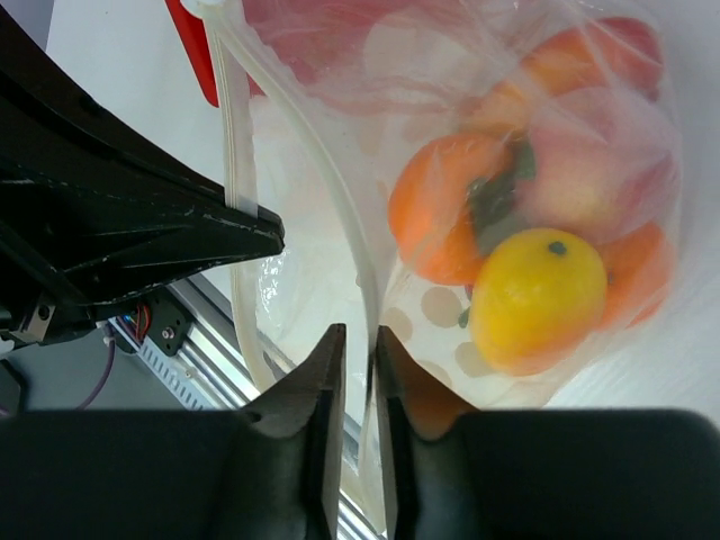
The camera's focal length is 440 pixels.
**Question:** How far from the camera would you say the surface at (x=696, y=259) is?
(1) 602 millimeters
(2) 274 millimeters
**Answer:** (2)

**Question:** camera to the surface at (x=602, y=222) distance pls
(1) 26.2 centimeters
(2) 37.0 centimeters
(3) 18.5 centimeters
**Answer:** (1)

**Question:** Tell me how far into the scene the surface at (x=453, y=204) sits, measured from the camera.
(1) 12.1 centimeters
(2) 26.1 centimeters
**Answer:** (2)

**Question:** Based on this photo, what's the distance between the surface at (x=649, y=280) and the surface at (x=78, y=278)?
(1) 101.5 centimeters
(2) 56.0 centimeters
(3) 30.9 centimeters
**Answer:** (3)

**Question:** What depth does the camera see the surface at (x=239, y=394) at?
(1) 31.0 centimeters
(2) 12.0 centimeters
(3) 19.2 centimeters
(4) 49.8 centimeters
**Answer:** (4)

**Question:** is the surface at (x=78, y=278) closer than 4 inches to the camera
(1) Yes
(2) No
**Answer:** (2)

